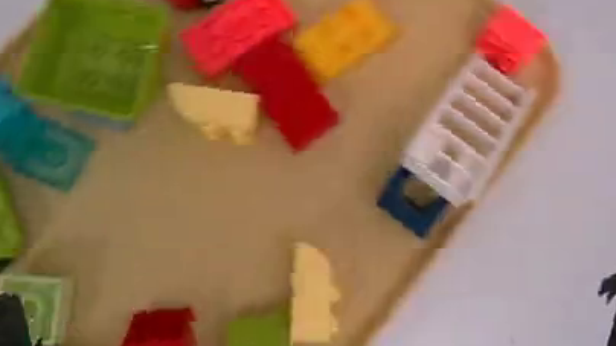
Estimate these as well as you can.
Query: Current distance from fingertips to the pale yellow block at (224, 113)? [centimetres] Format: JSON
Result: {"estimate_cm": 23.4}
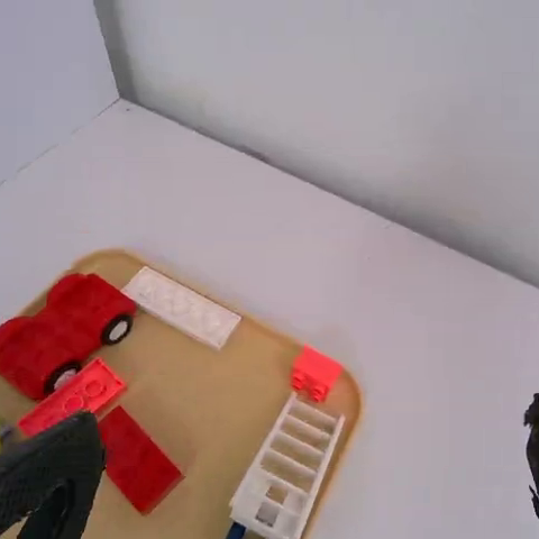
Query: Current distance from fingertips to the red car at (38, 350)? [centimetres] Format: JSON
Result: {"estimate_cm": 28.5}
